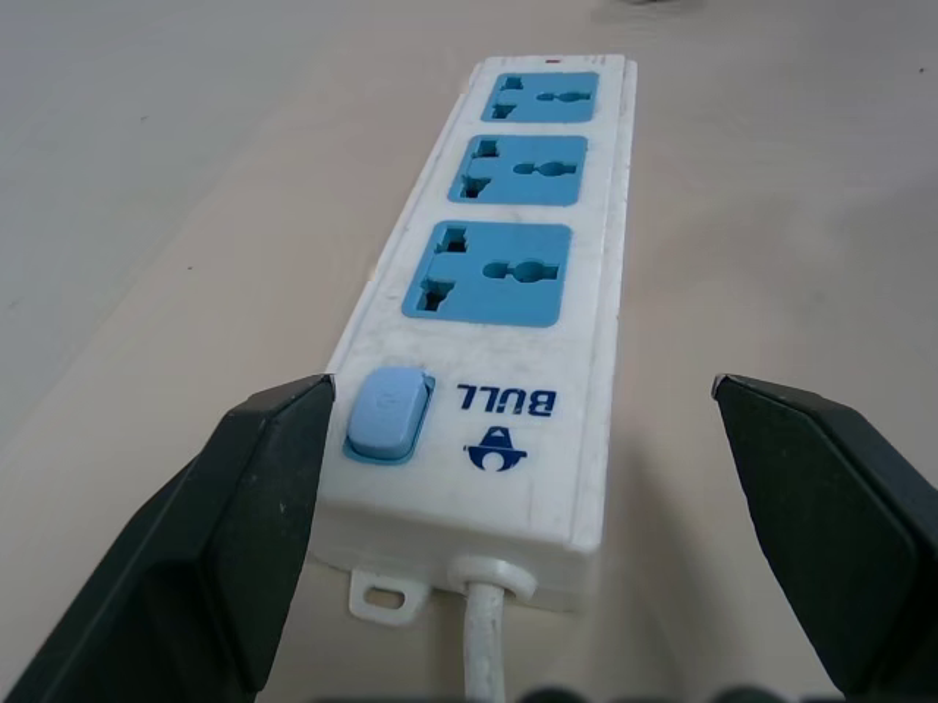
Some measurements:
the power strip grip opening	0.053 meters
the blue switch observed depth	0.098 meters
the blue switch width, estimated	0.012 meters
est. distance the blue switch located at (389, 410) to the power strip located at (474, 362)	0.019 meters
